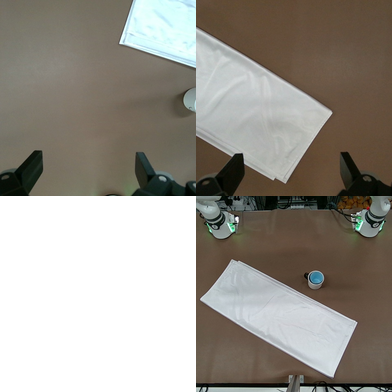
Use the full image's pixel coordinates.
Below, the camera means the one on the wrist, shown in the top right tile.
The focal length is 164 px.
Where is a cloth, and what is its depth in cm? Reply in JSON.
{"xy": [243, 111], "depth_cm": 61.0}
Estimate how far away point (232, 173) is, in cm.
12.4
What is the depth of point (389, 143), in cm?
61.2
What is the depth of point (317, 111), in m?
0.602
